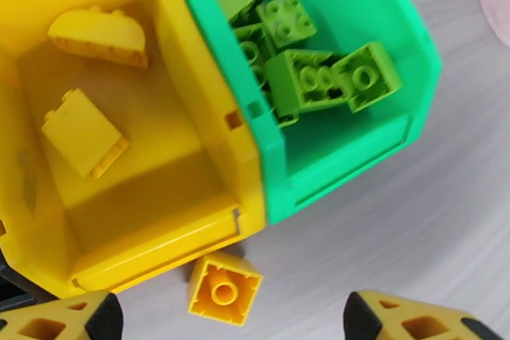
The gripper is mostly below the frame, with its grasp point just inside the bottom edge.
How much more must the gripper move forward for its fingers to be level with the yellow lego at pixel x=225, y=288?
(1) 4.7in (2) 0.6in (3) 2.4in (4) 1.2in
(3) 2.4in
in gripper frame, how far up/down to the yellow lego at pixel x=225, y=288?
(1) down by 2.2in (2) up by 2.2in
(1) down by 2.2in
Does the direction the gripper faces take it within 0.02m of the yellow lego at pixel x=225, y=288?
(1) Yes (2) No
(2) No
